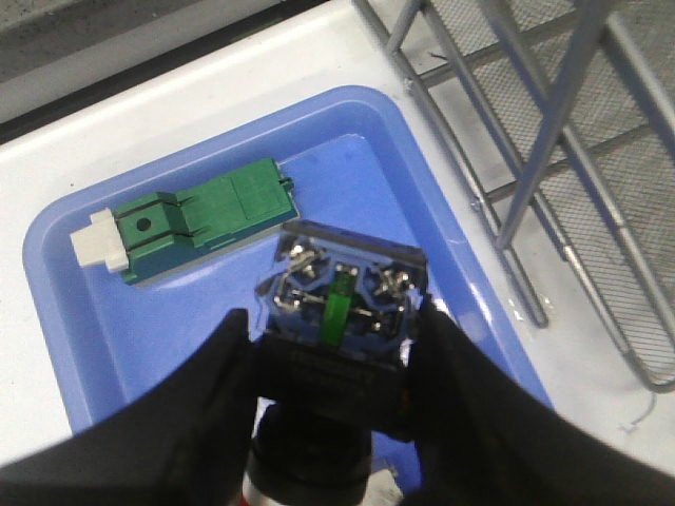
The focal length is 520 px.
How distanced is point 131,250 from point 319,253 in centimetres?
22.4

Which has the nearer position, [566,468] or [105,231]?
[566,468]

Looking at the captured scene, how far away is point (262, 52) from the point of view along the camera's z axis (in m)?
0.398

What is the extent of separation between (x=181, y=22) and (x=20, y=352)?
24.8 cm

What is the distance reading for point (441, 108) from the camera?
380 mm

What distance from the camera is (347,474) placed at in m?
0.113

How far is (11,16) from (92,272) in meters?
0.162

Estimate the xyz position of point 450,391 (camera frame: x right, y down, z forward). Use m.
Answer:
(0.020, 0.029, 0.092)

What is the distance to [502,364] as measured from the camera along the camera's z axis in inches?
12.30

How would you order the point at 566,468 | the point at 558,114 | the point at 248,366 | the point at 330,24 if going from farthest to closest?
the point at 330,24, the point at 558,114, the point at 248,366, the point at 566,468

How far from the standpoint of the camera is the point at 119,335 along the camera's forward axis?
1.123ft

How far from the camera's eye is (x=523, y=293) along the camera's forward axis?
33.8cm

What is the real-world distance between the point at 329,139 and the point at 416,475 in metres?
0.228

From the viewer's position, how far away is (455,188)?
36.6 cm

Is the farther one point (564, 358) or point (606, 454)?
point (564, 358)

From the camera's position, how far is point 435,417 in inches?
3.93

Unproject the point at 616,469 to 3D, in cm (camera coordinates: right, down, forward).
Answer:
(3.5, 3.0, 6.6)

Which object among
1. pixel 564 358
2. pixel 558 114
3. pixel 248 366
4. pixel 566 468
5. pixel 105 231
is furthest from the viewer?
pixel 564 358

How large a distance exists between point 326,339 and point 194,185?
0.259 metres

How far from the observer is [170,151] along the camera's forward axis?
378mm

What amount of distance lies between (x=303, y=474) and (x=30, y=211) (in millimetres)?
338

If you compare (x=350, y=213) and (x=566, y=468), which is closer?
(x=566, y=468)

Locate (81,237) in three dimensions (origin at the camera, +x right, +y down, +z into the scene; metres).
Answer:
(-0.151, 0.005, 0.306)
